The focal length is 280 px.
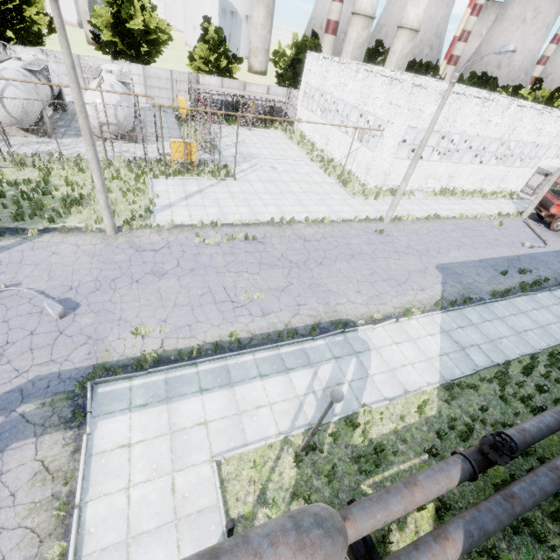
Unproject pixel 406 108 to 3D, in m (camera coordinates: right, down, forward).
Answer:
(9.47, -12.81, 20.97)

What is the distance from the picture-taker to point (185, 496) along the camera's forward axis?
6918 mm

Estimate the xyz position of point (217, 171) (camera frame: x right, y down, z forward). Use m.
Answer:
(-4.88, -8.50, 21.84)

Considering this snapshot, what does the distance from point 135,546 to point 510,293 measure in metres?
20.0

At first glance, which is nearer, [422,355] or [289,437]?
[289,437]

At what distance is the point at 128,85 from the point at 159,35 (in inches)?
592

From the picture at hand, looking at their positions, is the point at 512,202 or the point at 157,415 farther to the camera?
the point at 512,202

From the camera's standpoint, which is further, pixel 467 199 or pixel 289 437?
pixel 467 199

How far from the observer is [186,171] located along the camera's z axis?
20938mm

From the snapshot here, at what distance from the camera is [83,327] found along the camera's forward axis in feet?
32.4

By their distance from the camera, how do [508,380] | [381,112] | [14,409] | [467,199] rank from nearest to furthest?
[14,409] → [508,380] → [381,112] → [467,199]

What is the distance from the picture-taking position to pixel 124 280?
1186 cm

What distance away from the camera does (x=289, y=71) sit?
38.2 metres

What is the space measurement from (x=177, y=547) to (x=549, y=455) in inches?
462

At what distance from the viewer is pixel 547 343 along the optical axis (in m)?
13.6

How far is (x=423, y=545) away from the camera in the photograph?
6035mm

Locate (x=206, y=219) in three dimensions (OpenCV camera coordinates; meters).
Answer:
(-4.33, -3.60, 16.58)

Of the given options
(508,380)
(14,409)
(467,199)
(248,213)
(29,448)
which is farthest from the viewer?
(467,199)

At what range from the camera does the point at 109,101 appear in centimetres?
1966

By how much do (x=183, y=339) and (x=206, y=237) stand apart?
6.72m

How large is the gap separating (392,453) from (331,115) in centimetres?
4018

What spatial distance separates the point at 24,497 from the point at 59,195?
14972 millimetres

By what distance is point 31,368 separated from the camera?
28.0ft
